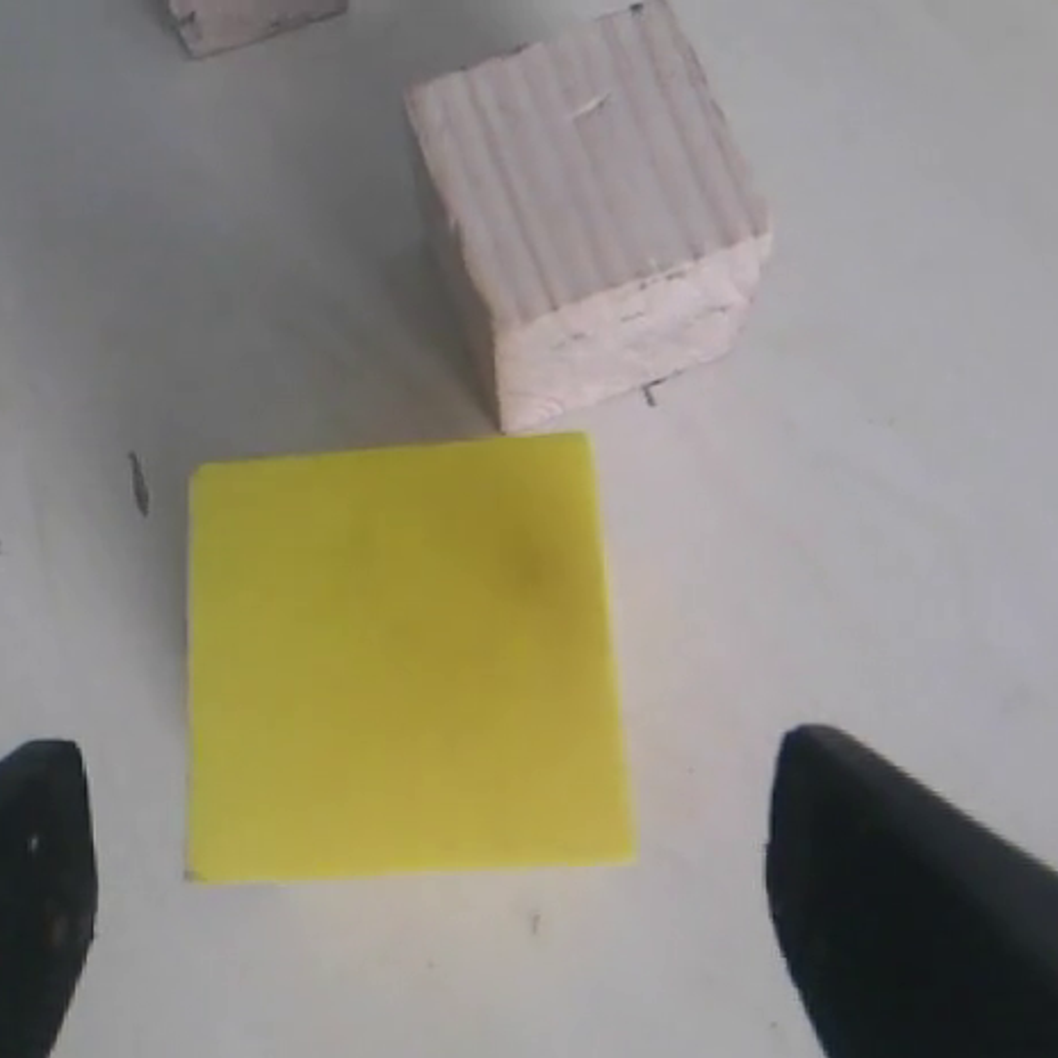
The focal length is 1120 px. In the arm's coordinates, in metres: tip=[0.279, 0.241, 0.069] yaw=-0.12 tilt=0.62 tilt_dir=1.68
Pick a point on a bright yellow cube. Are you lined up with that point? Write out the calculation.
Bright yellow cube: pixel (404, 696)
Where the gripper would land, going straight down: (460, 810)
Offset right in the picture ≈ -0.008 m
Offset up in the picture ≈ 0.015 m
Picture right, in the arm's axes = (cos(yaw), sin(yaw)) = (cos(-0.12), sin(-0.12)) = (0.993, -0.120)
Picture up, in the arm's axes = (-sin(yaw), cos(yaw)) = (0.120, 0.993)
Move = offset right × picture right + offset up × picture up = -0.008 × (0.993, -0.120) + 0.015 × (0.120, 0.993) = (-0.006, 0.016) m
Goal = tip + move = (0.279, 0.241) + (-0.006, 0.016) = (0.273, 0.257) m
Distance to move = √((-0.006)² + 0.016²) = 0.017 m
Lined up (within 0.02 m)? 0.017 < 0.02, so yes
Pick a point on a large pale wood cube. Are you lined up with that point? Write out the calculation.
Large pale wood cube: pixel (591, 204)
Where the gripper would land, going straight down: (460, 810)
Offset right in the picture ≈ 0.019 m
Offset up in the picture ≈ 0.098 m
Picture right, in the arm's axes = (cos(yaw), sin(yaw)) = (cos(-0.12), sin(-0.12)) = (0.993, -0.120)
Picture up, in the arm's axes = (-sin(yaw), cos(yaw)) = (0.120, 0.993)
Move = offset right × picture right + offset up × picture up = 0.019 × (0.993, -0.120) + 0.098 × (0.120, 0.993) = (0.031, 0.095) m
Goal = tip + move = (0.279, 0.241) + (0.031, 0.095) = (0.310, 0.336) m
Distance to move = √(0.031² + 0.095²) = 0.100 m
Lined up (within 0.02 m)? 0.100 ≥ 0.02, so no
